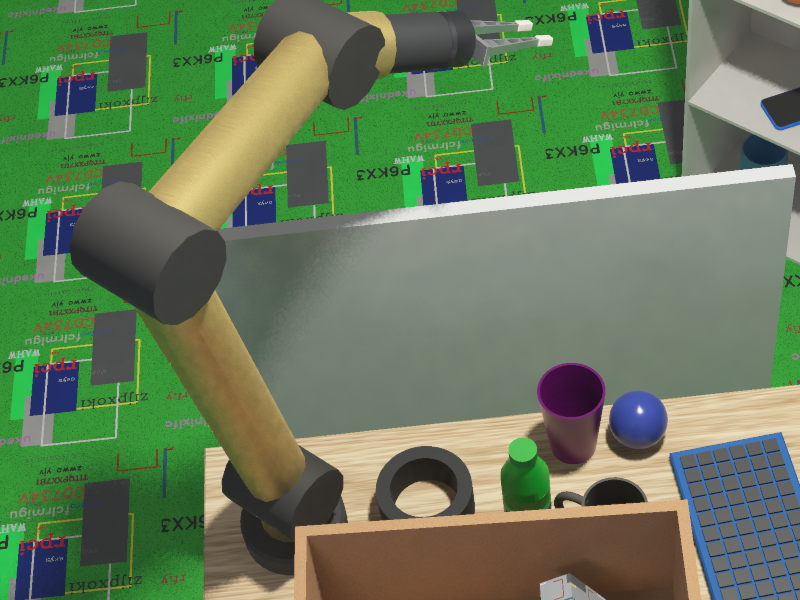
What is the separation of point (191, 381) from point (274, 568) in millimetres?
387

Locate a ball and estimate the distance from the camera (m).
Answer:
[638,419], 1.943 m

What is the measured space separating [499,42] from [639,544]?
0.550 m

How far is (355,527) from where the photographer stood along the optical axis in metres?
1.773

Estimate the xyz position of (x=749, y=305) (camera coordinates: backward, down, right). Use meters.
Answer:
(-2.260, 0.007, 0.455)

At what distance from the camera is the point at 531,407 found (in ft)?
7.938

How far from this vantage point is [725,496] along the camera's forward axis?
1.928m

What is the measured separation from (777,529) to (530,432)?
30.4 cm

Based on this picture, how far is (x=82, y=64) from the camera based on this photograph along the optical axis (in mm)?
3535

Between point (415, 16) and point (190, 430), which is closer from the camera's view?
point (415, 16)

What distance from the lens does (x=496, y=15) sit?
3498 mm

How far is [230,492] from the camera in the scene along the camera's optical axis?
1.883m

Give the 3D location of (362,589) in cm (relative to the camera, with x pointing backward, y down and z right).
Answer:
(-186.8, 31.2, -4.0)

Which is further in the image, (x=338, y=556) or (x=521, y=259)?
(x=521, y=259)

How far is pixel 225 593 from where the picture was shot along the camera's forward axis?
6.346 ft

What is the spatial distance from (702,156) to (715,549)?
1.344 meters

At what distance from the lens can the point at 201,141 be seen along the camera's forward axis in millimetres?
1562

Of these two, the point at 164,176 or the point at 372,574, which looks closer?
the point at 164,176

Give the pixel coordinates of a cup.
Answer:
[572, 400]
